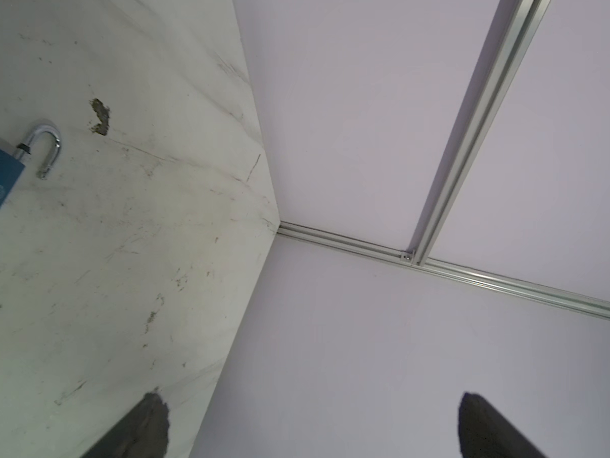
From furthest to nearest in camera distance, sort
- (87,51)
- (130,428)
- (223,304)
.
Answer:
(223,304), (87,51), (130,428)

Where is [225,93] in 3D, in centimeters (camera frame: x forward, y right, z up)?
(52.0, -12.0, 19.3)

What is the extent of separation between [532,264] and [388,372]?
40.8 cm

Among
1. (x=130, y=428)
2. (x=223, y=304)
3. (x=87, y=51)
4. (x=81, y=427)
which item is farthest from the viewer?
(x=223, y=304)

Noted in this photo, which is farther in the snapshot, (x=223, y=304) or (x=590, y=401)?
(x=590, y=401)

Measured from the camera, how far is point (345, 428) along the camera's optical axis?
75.3 cm

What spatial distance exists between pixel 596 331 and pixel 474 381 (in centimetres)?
32.8

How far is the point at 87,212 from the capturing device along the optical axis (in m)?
0.331

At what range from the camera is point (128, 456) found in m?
0.078

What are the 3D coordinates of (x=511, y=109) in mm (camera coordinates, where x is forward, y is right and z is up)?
(488, 305, 165)

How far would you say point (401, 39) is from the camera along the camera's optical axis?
47.5cm

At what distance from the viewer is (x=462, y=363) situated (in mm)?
793

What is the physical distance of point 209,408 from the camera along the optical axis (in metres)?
0.796

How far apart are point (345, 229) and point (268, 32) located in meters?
0.512

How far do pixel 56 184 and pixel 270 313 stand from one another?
65.1cm

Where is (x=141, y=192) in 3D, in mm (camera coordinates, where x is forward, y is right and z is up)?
(394, -185, 40)

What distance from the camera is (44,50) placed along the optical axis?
0.261m

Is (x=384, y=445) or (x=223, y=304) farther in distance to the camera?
(x=384, y=445)

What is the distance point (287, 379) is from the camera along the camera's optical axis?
0.810 m

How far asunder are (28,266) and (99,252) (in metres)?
0.070

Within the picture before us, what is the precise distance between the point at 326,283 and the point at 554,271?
540mm

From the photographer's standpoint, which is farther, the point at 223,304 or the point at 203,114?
the point at 223,304

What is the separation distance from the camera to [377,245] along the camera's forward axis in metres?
0.932
